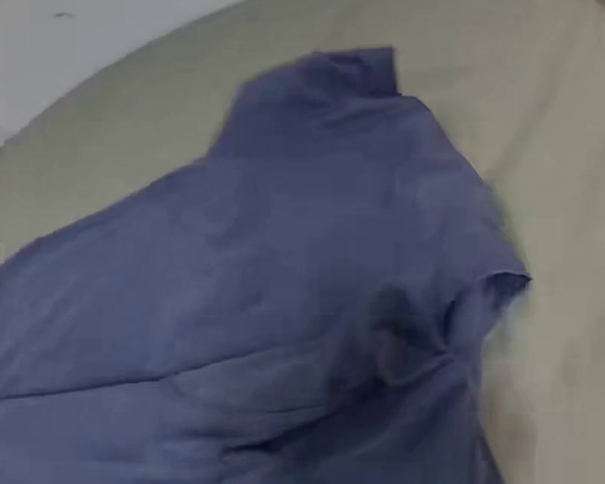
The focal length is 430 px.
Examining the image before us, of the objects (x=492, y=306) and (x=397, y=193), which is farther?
(x=397, y=193)

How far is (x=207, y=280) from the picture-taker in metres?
0.270

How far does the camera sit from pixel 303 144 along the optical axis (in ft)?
1.009

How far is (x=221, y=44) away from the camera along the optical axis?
0.584 meters

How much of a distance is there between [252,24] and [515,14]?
1.210 ft

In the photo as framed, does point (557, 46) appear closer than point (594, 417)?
No

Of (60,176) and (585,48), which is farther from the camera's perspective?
(60,176)

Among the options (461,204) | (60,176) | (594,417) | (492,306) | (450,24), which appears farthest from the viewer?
(60,176)

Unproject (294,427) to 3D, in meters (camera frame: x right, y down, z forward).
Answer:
(-0.006, 0.086, 0.192)

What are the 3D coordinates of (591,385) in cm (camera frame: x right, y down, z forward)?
(12.3, 6.0, 14.8)

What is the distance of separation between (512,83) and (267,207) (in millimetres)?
208

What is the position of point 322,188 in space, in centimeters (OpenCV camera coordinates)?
(1.2, -3.4, 27.6)

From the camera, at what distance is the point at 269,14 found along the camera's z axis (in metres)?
0.598

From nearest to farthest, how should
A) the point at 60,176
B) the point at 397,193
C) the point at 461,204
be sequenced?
the point at 461,204
the point at 397,193
the point at 60,176

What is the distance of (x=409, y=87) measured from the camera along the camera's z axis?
336 millimetres

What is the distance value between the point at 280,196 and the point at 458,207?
11.8 cm

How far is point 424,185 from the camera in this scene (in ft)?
0.789

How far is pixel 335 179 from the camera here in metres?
0.276

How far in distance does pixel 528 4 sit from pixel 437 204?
0.325 meters

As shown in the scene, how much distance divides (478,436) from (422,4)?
47.0 centimetres

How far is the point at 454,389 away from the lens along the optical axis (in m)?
0.169

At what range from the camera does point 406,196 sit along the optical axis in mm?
244

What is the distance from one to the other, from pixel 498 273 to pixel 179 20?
0.873 meters
